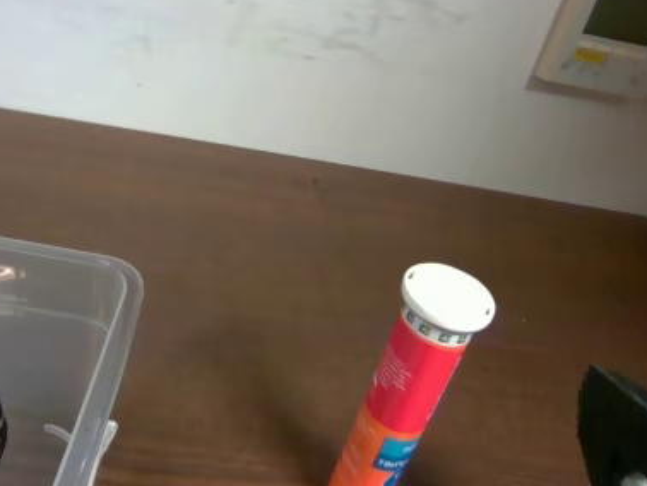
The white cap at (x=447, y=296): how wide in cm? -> 3.3 centimetres.
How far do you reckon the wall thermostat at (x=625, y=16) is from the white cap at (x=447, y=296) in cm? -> 55.5 centimetres.
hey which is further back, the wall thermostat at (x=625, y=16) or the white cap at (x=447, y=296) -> The wall thermostat.
